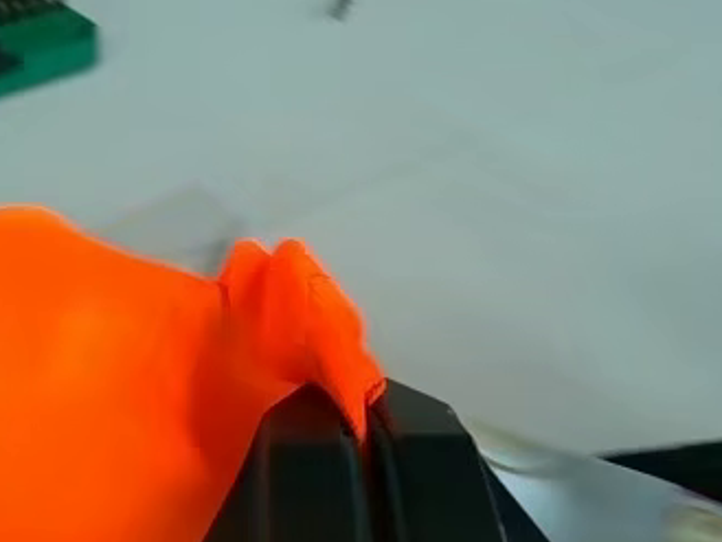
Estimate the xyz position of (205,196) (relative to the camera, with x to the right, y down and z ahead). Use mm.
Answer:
(-55, -26, 300)

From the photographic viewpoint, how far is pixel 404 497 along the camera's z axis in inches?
2.67

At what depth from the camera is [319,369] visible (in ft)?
0.286

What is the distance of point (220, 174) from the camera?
0.311 metres

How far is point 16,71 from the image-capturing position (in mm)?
334

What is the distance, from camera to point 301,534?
2.49 inches

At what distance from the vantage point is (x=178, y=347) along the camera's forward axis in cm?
12.9

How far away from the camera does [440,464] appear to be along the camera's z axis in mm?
72

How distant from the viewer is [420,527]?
65 millimetres

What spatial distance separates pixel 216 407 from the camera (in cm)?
11.4

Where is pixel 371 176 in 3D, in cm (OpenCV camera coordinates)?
(0.3, -3.5, 32.6)

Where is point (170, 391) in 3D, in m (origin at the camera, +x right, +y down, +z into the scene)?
(-0.028, 0.018, 0.125)
